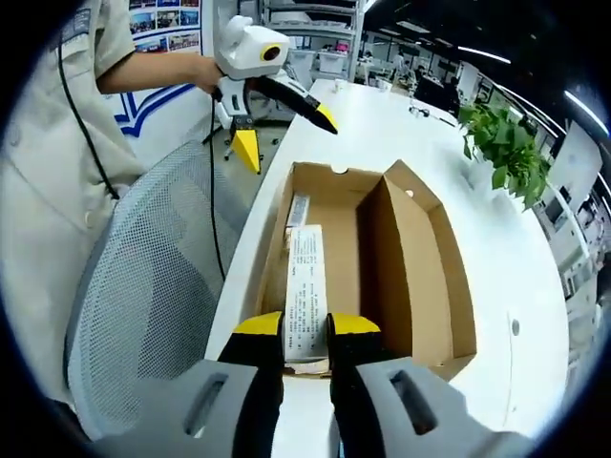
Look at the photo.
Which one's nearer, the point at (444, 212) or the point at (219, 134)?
point at (444, 212)

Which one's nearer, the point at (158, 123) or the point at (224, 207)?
point at (224, 207)

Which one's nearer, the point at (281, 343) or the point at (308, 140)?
point at (281, 343)

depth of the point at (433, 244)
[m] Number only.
0.311

